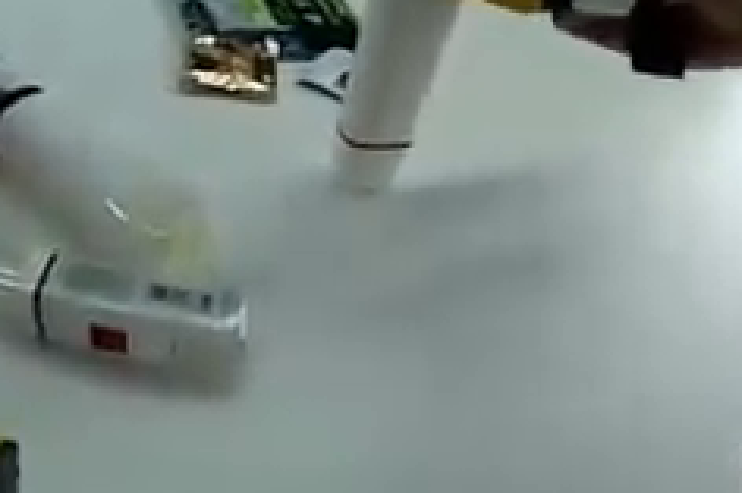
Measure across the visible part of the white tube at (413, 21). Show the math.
True size ≈ 4.4 cm
Edge pixels: (362, 10), (451, 30)
Size in pixels = √((451 − 362)² + (30 − 10)²) = 91 px
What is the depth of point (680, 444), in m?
0.273
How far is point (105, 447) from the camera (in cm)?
20.7
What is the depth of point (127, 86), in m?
0.388
